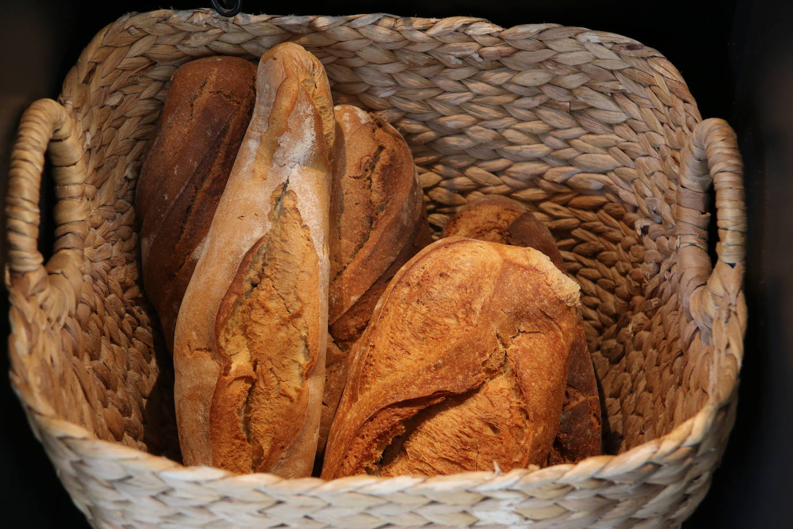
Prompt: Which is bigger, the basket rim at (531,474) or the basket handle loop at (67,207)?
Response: The basket rim is physically larger.

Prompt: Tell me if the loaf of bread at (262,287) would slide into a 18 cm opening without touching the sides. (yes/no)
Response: yes

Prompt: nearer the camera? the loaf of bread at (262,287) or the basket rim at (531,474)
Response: The basket rim is nearer the lens.

